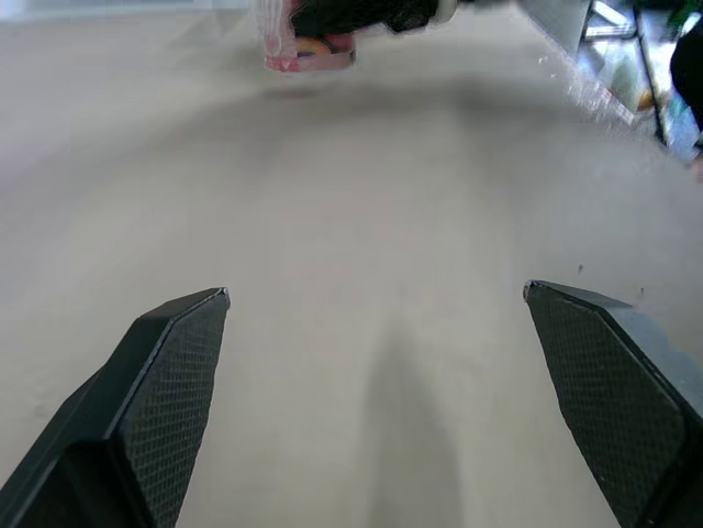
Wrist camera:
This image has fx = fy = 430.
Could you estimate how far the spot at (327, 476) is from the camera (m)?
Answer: 0.117
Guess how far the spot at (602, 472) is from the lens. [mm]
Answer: 73
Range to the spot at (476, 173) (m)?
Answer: 0.243
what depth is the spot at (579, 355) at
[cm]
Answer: 7.9
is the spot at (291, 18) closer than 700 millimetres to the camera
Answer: Yes.
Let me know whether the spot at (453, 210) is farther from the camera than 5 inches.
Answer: Yes.
